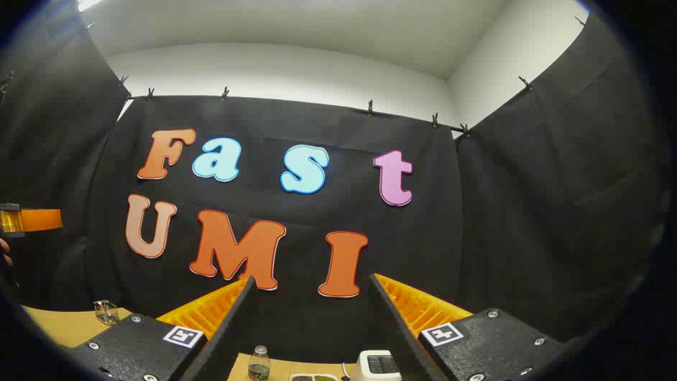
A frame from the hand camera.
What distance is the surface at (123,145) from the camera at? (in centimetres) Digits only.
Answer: 81.9
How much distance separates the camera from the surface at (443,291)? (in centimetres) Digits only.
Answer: 82.3
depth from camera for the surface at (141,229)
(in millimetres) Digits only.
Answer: 708
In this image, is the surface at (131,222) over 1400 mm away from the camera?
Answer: no
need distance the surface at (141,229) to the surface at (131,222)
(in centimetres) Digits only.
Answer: 6.4
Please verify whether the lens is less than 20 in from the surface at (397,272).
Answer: no
